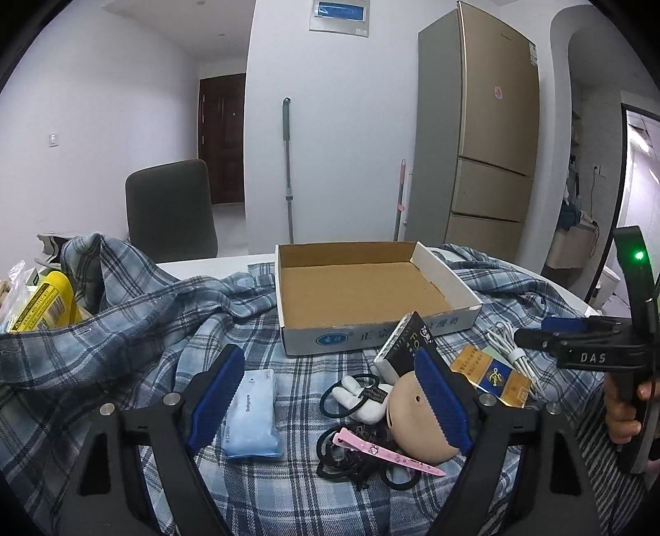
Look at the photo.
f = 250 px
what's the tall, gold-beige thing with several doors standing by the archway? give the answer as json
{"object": "refrigerator"}

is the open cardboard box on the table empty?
yes, there's nothing inside it.

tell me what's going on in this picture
a rumpled blue plaid cloth covers a table scattered with small items, including a light blue pack, some cables, a pink strip and a round beige object. behind them is an open box, with a dark chair and white walls further back. a hand on the right is holding a black gripper device with a green light.

how far away is the dark chair at x=171, y=212 from the camera in this shot
around 82.3cm

